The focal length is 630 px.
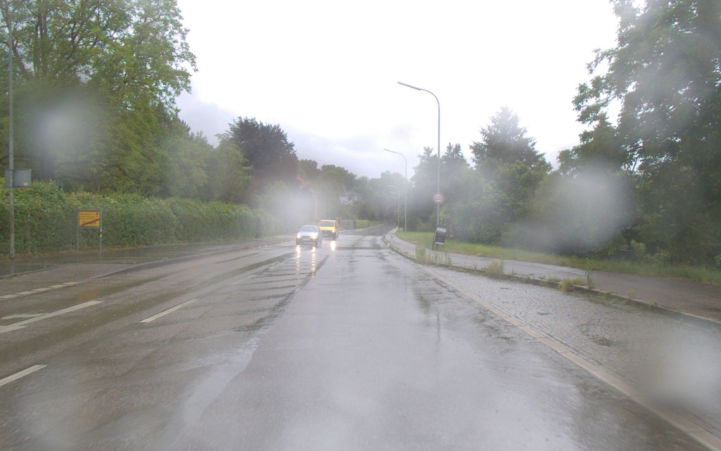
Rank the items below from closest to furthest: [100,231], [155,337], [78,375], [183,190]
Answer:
[78,375], [155,337], [100,231], [183,190]

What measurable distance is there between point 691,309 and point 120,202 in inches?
1028

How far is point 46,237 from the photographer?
77.9 ft

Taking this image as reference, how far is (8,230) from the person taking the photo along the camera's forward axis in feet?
70.1

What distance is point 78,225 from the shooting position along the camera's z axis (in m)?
25.5

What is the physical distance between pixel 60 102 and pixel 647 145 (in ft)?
112

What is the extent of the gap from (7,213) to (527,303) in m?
17.7

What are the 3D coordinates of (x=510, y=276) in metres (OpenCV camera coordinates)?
(4.59, 1.47, 19.23)

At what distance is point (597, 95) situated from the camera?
77.4ft

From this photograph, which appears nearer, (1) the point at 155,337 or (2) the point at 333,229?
(1) the point at 155,337

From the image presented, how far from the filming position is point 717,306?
11.3 metres

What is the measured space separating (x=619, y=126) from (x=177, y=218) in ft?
81.7

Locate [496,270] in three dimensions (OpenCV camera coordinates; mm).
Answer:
(4280, 1344, 19774)

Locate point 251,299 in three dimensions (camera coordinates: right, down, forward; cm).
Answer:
(-210, 136, 1218)

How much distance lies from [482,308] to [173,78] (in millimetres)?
32453

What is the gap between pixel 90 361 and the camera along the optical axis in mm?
6586

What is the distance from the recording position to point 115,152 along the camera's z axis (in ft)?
125

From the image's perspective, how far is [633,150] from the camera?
21618 millimetres

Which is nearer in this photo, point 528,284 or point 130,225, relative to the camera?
point 528,284

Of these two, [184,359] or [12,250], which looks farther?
[12,250]

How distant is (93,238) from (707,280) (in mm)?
23360

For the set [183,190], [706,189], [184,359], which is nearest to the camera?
[184,359]

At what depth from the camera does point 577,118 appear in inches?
911
